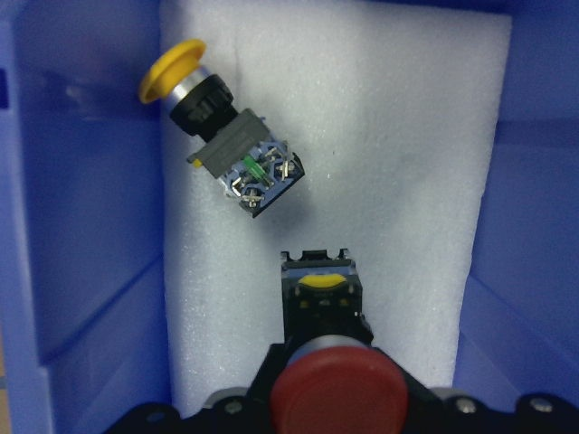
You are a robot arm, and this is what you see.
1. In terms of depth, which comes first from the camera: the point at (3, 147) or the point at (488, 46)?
point at (3, 147)
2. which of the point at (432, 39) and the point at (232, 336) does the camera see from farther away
point at (232, 336)
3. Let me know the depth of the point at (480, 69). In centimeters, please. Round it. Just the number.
21
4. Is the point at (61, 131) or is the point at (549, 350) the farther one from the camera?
point at (549, 350)
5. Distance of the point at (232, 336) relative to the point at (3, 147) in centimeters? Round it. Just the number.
16
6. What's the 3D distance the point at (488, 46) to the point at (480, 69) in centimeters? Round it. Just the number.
1
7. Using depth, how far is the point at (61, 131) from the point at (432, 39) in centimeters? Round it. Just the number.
17
